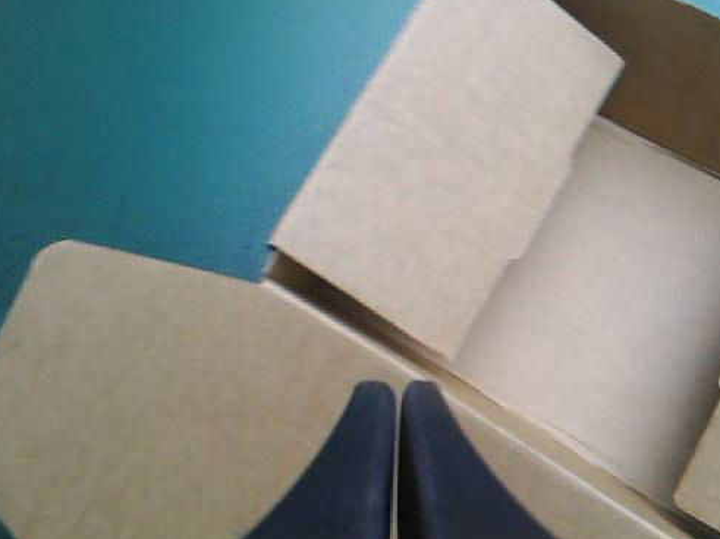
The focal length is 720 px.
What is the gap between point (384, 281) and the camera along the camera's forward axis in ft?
0.936

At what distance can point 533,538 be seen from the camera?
76mm

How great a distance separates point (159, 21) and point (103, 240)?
14.9cm

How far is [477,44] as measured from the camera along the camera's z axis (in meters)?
0.303

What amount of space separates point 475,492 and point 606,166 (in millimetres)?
370

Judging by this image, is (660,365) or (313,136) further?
(313,136)

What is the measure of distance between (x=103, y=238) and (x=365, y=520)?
15.28 inches

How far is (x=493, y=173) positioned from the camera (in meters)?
0.300

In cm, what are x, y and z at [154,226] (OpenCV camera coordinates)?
(-12.1, -2.6, 43.3)

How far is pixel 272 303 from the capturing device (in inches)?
10.95

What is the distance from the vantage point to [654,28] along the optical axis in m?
0.324

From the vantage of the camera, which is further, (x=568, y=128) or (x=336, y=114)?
(x=336, y=114)

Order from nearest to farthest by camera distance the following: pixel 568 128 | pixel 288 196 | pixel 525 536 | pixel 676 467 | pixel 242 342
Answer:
1. pixel 525 536
2. pixel 242 342
3. pixel 568 128
4. pixel 676 467
5. pixel 288 196

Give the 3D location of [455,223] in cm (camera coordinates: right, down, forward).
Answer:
(3.9, -1.9, 29.4)

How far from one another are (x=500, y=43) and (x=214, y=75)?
0.215 m

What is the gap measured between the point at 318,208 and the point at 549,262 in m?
0.176

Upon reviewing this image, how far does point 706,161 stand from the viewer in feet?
1.338

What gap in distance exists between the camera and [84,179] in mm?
444

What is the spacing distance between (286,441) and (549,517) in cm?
9.7

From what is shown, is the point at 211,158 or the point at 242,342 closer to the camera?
the point at 242,342

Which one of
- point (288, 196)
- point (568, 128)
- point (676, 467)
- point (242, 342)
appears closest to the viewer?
point (242, 342)

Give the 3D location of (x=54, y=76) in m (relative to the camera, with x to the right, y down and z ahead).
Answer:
(-0.192, -0.122, 0.464)

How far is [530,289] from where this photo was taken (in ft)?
1.329
